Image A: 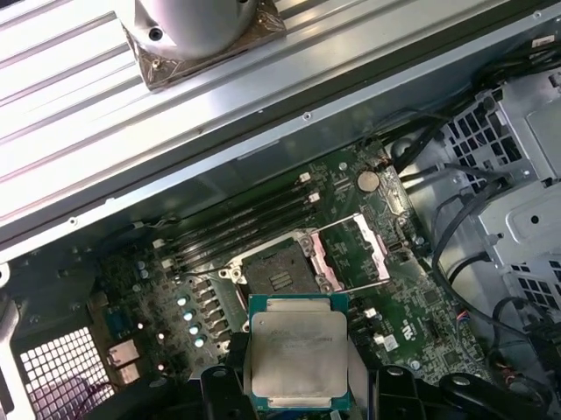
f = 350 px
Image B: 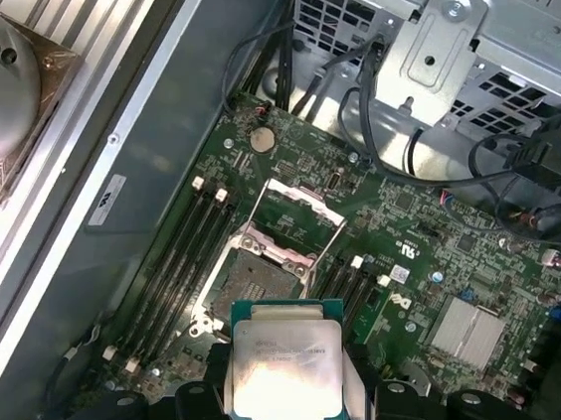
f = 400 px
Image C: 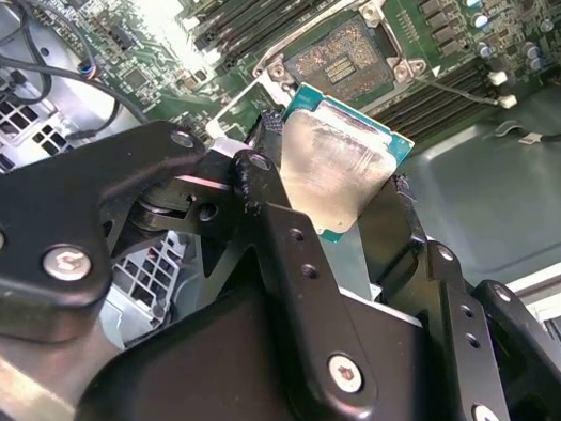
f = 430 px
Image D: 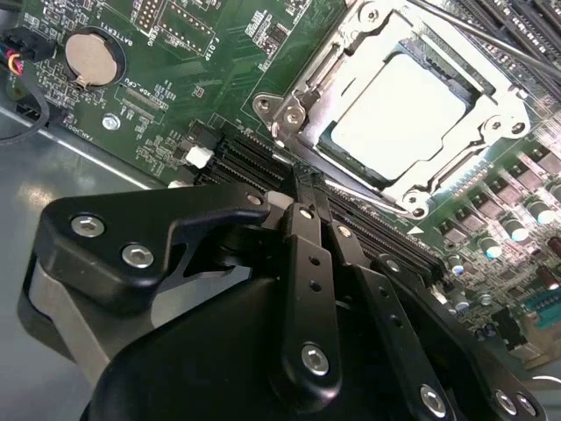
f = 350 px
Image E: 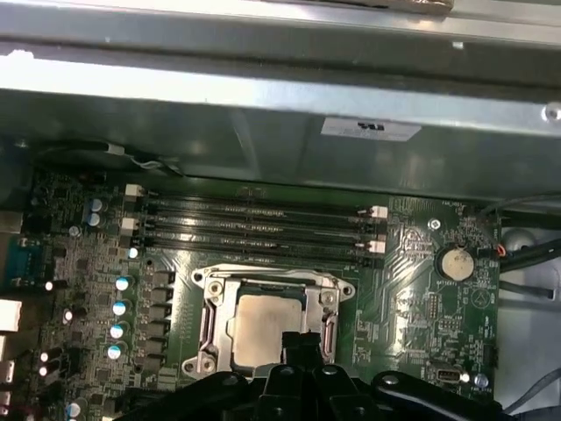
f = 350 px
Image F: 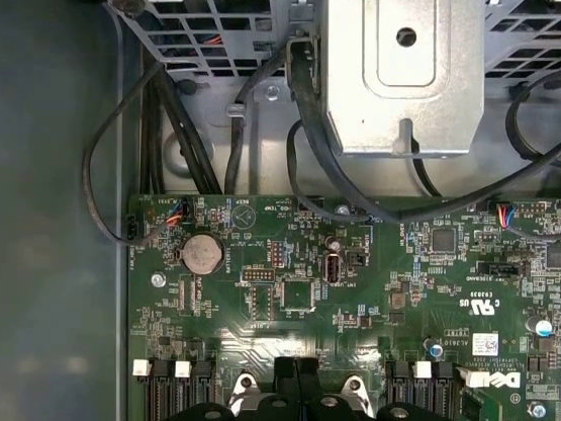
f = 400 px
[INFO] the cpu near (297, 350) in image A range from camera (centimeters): 15
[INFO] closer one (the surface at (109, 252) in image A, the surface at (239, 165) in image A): surface at (239, 165) in image A
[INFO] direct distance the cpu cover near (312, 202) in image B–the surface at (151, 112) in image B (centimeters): 16
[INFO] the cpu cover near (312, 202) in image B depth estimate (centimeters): 32
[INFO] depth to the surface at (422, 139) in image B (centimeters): 33
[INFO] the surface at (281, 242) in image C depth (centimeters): 8
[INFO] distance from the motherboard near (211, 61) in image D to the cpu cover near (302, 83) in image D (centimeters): 4
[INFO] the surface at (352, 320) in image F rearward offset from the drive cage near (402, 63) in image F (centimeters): 8
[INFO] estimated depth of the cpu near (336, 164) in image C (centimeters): 14
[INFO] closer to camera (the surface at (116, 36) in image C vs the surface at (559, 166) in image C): surface at (559, 166) in image C
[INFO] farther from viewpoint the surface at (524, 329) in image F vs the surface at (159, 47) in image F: surface at (524, 329) in image F
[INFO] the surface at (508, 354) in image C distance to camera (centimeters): 10
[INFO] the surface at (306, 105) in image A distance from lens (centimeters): 19
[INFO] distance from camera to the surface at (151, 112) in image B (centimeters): 19
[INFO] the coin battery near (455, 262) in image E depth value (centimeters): 21
